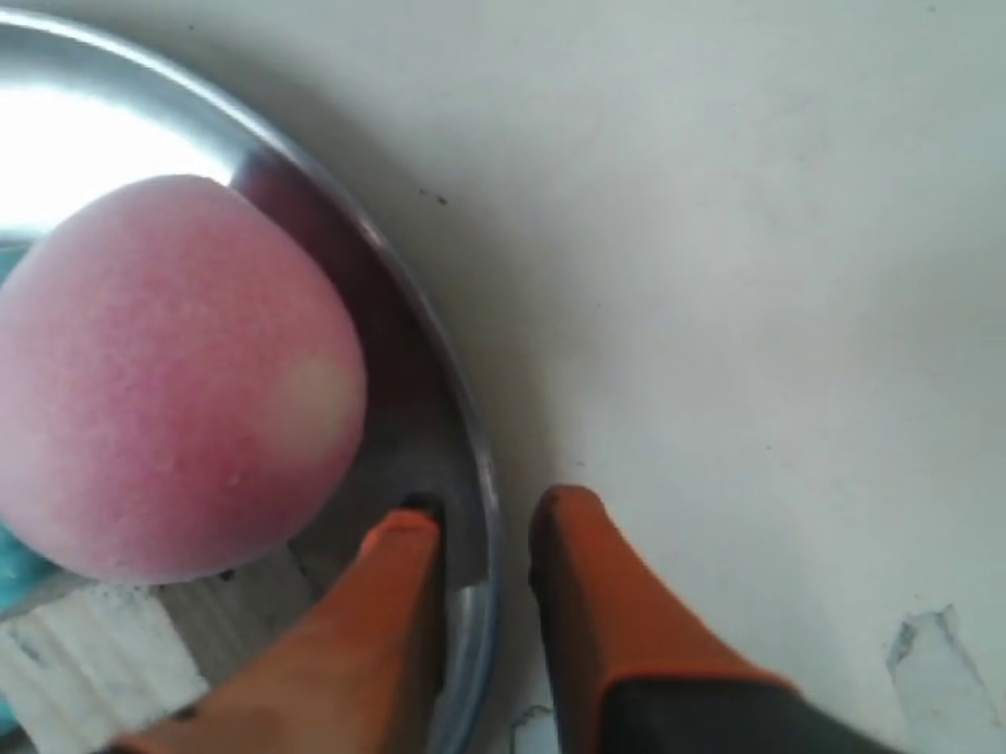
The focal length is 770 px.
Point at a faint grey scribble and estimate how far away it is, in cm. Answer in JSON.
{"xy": [925, 635], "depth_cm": 19.0}
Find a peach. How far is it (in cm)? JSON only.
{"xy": [157, 410], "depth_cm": 13.2}
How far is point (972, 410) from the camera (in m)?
0.177
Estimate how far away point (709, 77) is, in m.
0.171
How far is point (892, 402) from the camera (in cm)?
18.0
